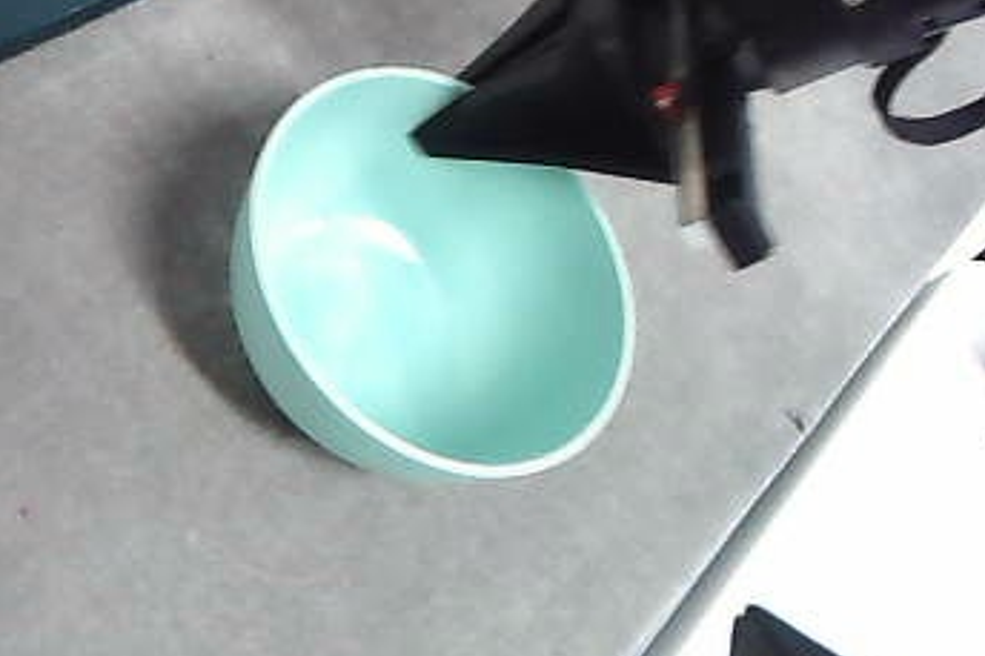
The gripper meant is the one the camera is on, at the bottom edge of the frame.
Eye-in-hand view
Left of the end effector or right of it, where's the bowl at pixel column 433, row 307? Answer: I'd say right.
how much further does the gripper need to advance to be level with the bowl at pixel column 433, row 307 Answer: The bowl at pixel column 433, row 307 is 27.6 centimeters ahead.
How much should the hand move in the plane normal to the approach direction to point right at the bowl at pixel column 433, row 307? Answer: Move the gripper 2.9 centimeters right and 6.2 centimeters down.
